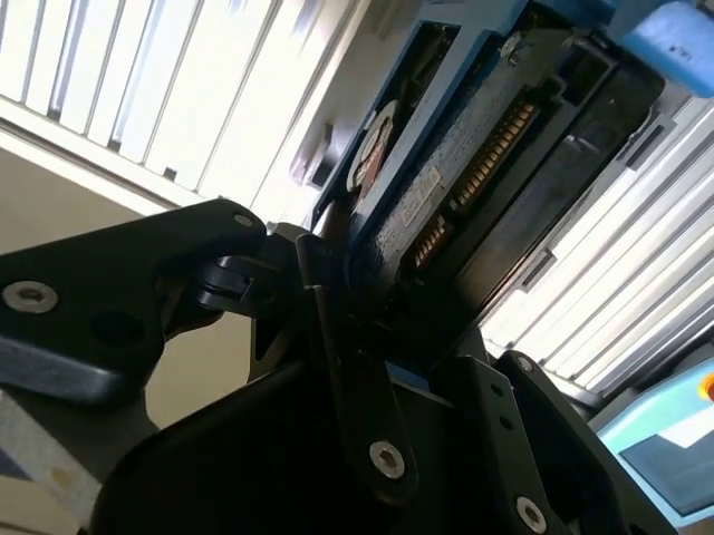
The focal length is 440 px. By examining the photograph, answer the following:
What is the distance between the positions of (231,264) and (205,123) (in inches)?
9.22

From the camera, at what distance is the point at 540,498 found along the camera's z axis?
0.234 ft

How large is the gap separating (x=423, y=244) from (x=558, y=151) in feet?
0.114

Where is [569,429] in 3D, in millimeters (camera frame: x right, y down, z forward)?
(47, 35, 97)

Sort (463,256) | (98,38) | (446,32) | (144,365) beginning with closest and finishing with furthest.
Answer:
1. (144,365)
2. (463,256)
3. (446,32)
4. (98,38)

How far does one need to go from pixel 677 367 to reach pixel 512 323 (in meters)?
0.161

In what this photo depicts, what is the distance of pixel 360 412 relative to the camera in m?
0.069

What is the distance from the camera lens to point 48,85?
283 millimetres

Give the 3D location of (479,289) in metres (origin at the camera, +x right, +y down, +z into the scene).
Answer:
(0.027, 0.004, 0.098)

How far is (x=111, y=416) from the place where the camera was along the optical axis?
6.1 cm

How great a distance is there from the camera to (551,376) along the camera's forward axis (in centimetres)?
41.9

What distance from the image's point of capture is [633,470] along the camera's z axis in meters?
0.432

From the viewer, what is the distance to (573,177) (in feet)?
0.277

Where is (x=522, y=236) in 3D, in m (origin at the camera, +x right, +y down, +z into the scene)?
(0.034, -0.007, 0.091)

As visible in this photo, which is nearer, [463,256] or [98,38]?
[463,256]

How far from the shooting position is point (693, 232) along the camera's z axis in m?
0.344

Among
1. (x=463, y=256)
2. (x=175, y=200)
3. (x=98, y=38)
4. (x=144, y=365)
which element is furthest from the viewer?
(x=175, y=200)

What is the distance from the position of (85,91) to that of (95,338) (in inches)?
11.56

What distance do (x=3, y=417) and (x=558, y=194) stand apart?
0.097 metres

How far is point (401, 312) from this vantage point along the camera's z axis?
0.105 meters

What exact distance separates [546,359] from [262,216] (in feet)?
0.944

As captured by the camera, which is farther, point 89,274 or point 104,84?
point 104,84

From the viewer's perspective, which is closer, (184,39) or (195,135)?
(184,39)
